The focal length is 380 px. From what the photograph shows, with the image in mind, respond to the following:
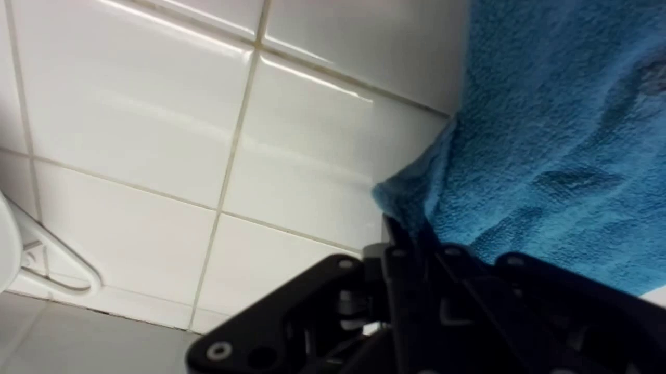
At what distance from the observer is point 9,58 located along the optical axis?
193 millimetres

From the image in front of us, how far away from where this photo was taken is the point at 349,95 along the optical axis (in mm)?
196

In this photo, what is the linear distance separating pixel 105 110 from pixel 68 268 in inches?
5.88

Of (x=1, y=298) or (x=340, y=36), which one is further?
(x=1, y=298)

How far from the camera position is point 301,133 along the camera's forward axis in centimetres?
21.1

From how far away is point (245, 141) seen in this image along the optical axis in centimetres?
21.6

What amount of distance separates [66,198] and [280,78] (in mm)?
168

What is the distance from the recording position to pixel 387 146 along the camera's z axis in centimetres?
21.3

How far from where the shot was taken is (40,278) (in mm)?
293

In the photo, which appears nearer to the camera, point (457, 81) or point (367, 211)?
point (457, 81)

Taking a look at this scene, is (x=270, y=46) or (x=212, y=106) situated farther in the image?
(x=212, y=106)

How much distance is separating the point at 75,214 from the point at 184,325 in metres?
0.133

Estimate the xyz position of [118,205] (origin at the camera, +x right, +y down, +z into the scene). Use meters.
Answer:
(-0.142, 0.011, 0.250)

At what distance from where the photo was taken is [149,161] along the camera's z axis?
228 millimetres

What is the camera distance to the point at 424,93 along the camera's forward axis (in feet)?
0.633

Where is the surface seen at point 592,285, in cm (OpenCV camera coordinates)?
(7.3, 2.7, 10.8)

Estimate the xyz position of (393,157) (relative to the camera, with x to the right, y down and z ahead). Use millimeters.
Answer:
(33, -18, 217)

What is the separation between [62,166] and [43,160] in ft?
0.033

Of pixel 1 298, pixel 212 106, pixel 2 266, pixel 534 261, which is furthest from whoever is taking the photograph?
pixel 1 298

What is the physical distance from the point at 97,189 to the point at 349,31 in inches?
7.32

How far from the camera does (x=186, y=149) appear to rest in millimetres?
221

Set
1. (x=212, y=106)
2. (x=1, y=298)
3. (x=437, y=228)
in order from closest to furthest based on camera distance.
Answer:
(x=437, y=228)
(x=212, y=106)
(x=1, y=298)

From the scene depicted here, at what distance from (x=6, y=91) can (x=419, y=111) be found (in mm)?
220
